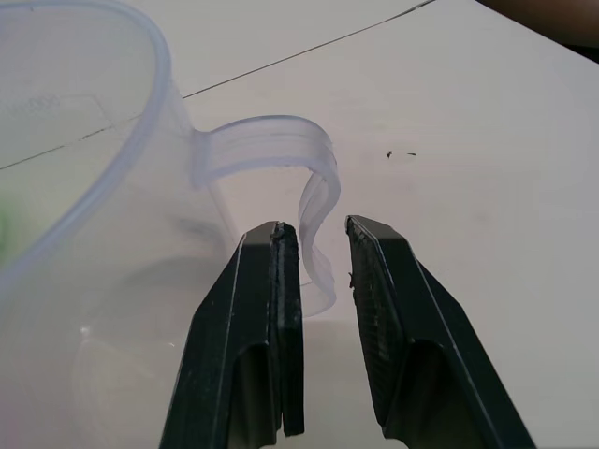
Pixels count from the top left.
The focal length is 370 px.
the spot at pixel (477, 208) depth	160 mm
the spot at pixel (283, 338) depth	61 mm
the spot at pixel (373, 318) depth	68 mm
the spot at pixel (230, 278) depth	65 mm
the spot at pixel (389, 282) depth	64 mm
